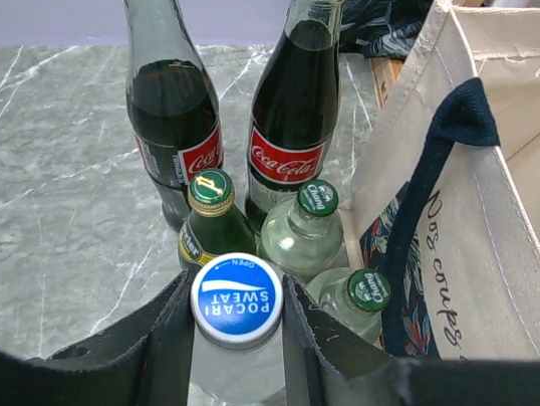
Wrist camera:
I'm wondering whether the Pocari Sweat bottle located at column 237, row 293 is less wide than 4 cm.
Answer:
Yep.
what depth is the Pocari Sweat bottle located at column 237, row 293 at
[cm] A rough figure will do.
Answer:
12 cm.
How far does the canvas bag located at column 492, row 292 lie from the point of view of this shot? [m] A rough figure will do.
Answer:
0.17 m.
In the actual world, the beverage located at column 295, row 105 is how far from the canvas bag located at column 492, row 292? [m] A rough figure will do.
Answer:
0.15 m.
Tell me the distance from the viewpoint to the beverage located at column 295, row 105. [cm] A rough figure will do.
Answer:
24 cm.
